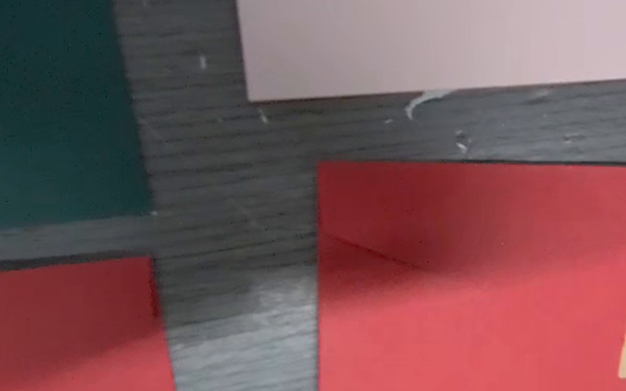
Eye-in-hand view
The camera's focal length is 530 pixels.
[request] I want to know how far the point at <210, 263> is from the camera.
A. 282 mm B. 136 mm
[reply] B
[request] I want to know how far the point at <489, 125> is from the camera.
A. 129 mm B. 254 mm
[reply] A
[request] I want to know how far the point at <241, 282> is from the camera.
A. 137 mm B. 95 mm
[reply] A
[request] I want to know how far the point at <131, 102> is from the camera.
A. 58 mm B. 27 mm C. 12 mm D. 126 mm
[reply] D
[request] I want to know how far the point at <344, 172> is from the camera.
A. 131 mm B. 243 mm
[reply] A
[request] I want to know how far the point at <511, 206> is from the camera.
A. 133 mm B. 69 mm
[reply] A
